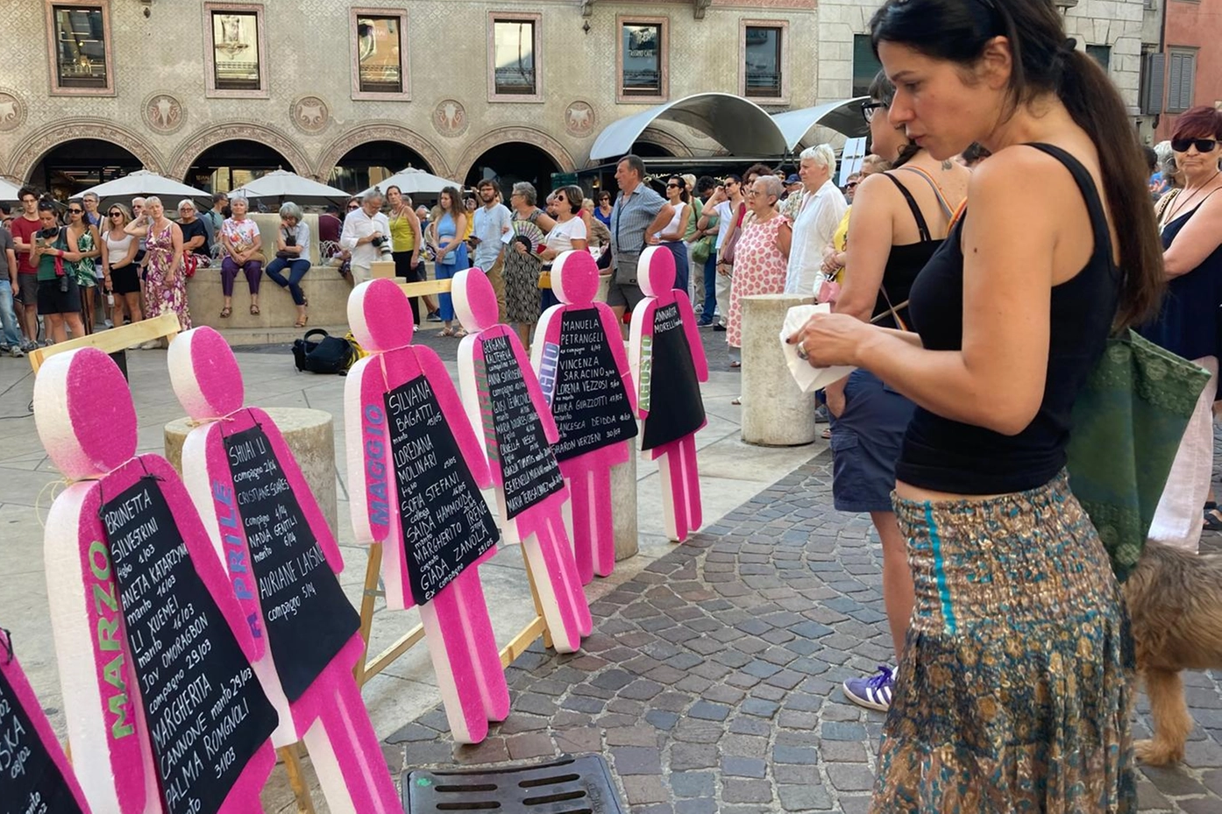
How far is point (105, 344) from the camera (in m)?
2.16
